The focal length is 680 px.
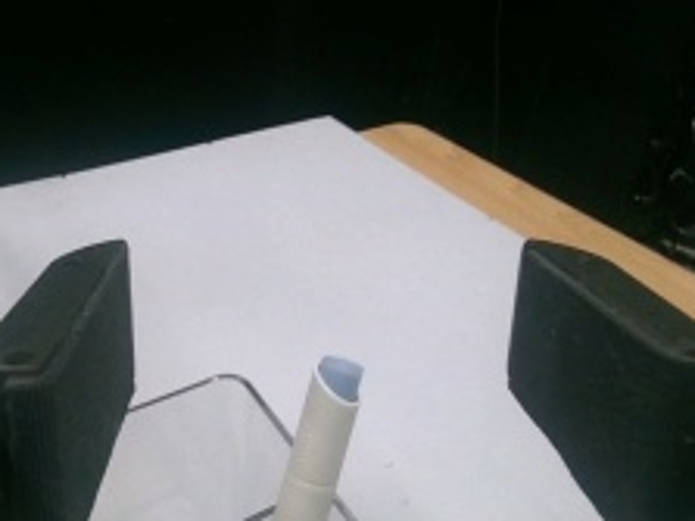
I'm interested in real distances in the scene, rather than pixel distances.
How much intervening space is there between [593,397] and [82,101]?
0.696 meters

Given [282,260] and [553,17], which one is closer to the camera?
[282,260]

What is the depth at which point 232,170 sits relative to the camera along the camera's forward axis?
1.719 ft

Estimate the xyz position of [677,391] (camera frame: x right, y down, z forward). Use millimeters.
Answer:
(32, 13, 73)

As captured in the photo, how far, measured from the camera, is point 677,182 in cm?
197.1

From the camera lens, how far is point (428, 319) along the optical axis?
400 mm

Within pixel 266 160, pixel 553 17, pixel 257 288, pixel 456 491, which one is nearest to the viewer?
pixel 456 491

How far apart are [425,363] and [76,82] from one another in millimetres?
501

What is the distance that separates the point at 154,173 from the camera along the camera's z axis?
19.88 inches

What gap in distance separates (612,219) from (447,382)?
1.554 m

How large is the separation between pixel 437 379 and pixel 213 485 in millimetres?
183

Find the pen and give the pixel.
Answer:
(303, 485)

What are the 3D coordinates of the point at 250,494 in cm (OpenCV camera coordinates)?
(-2.9, 7.0, 20.2)

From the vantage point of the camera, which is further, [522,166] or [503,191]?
[522,166]

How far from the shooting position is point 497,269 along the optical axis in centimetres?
45.2

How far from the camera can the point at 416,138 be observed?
660mm

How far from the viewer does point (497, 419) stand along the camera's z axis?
342 millimetres

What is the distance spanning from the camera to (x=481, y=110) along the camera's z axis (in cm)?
164.2
